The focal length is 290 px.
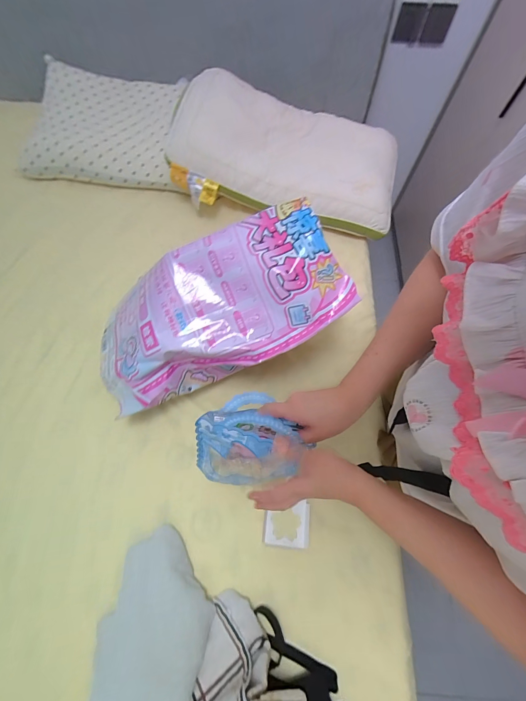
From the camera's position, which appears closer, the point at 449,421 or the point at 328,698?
the point at 449,421

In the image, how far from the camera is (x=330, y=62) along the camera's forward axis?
0.875 meters

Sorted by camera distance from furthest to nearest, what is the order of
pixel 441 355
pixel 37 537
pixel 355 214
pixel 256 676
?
pixel 355 214, pixel 37 537, pixel 256 676, pixel 441 355

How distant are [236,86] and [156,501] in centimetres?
110.8

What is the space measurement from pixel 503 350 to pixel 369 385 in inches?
7.05

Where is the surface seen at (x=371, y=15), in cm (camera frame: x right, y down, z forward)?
(30.4, -93.8, 82.1)

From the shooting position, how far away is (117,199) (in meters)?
0.906

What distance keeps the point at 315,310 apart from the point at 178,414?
382mm

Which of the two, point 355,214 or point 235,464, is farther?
point 355,214

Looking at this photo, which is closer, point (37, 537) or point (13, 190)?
point (37, 537)

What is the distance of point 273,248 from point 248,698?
0.648 metres

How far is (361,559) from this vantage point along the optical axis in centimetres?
54.6

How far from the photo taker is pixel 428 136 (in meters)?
1.202

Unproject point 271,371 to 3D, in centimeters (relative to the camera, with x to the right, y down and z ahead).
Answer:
(2.0, 5.0, 70.1)

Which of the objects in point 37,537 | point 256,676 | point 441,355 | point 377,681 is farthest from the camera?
point 37,537

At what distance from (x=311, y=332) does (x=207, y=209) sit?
590 mm

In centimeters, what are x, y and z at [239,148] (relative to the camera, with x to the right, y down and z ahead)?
(-6.7, -56.6, 81.9)

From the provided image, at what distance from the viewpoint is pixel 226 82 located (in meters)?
0.854

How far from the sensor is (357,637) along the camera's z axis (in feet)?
1.679

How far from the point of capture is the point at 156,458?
62.9 centimetres

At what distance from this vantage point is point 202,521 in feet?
1.828

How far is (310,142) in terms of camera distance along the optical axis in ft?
2.904

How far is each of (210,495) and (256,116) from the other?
3.367ft
